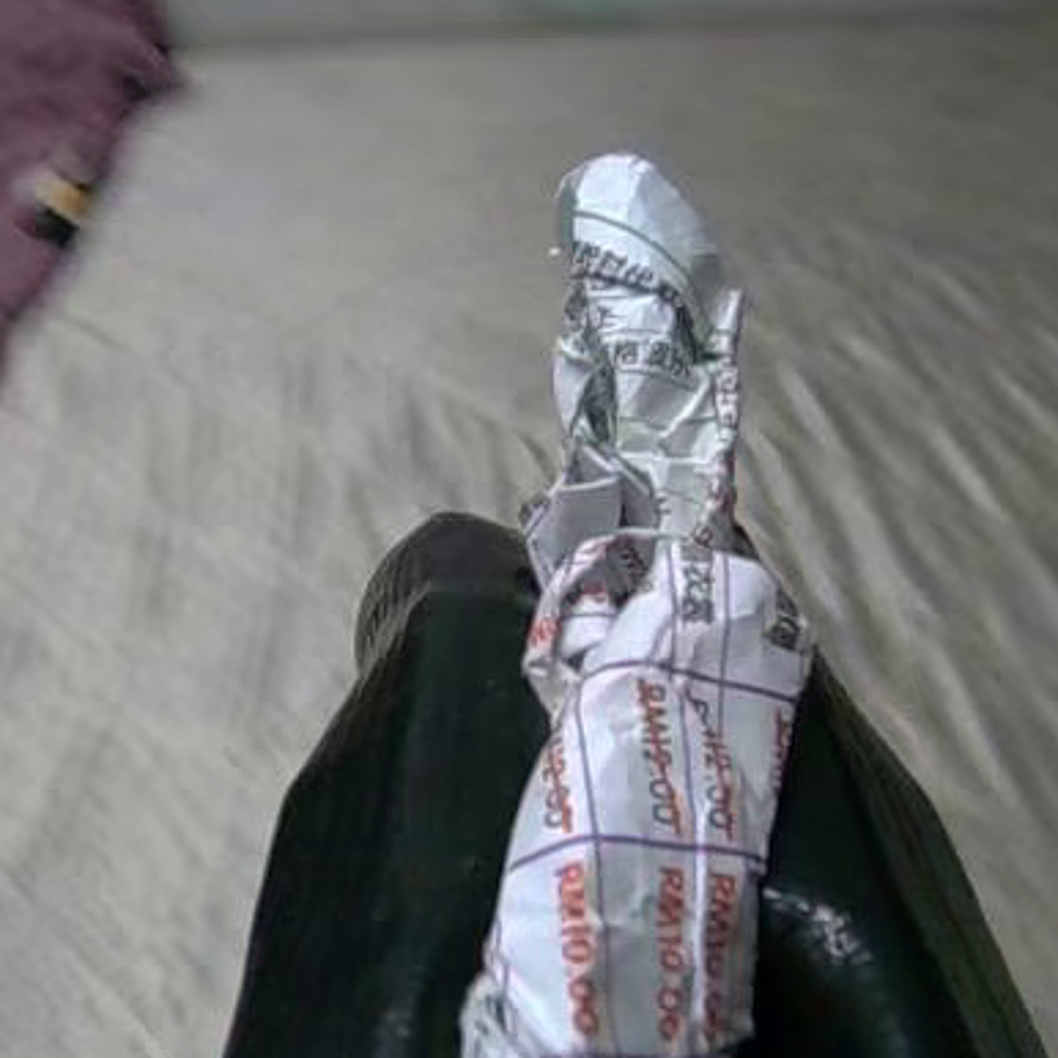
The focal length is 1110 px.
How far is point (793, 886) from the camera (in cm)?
6.1
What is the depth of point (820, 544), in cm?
60.1
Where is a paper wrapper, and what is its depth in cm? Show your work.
Pixel: (689, 618)
Edge pixels: (526, 644), (804, 677)
Apparent span = sqrt((804 - 526)^2 + (677 - 644)^2) = 280 px
Real span ≈ 1.6 cm
Distance = focal length * real span / apparent span = 1110 * 1.6 / 280 = 6.3 cm
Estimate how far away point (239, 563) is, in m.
0.605
